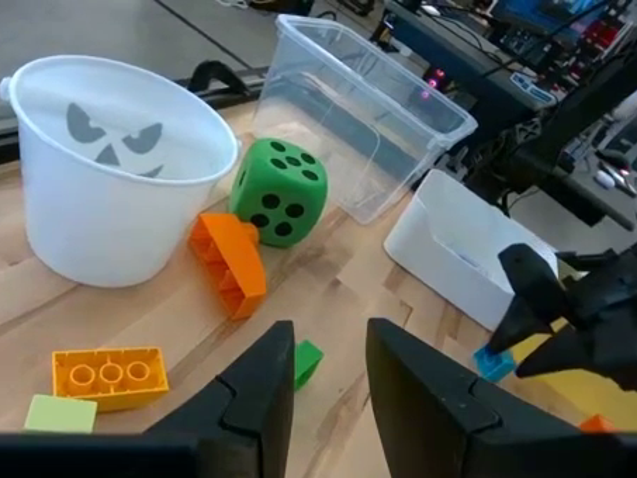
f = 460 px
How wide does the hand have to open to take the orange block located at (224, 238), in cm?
4.6 centimeters or so.
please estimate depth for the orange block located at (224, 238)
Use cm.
39.2 centimeters, roughly.
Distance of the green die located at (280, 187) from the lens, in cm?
41.9 centimeters or so.
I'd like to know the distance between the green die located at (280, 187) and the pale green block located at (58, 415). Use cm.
About 26.0 centimeters apart.
